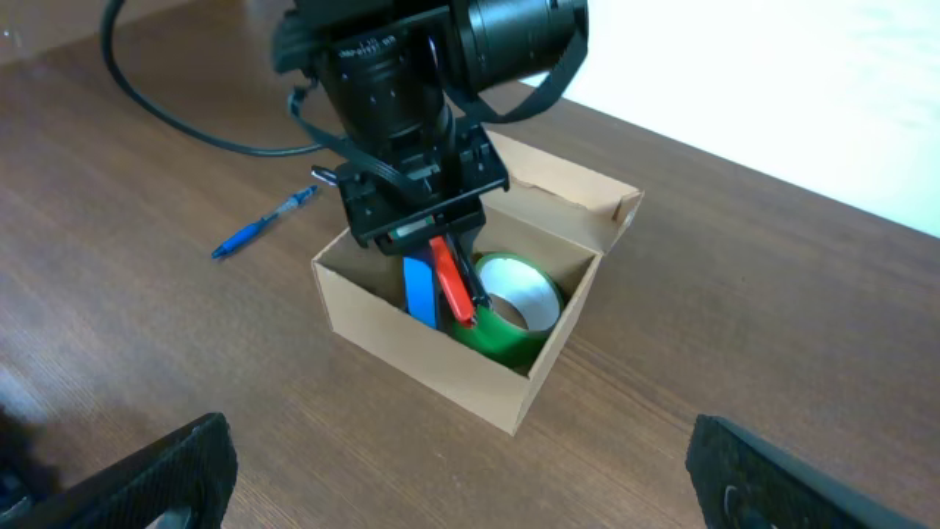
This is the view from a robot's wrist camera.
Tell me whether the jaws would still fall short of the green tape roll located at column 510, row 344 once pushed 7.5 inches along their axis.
yep
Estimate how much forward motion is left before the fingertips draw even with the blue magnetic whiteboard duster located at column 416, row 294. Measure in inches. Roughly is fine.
10 inches
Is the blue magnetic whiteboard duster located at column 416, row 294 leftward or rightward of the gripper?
left
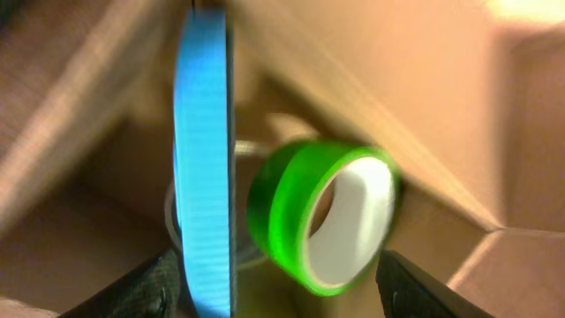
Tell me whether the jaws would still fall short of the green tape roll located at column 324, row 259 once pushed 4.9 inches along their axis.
nope
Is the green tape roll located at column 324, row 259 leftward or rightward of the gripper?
right
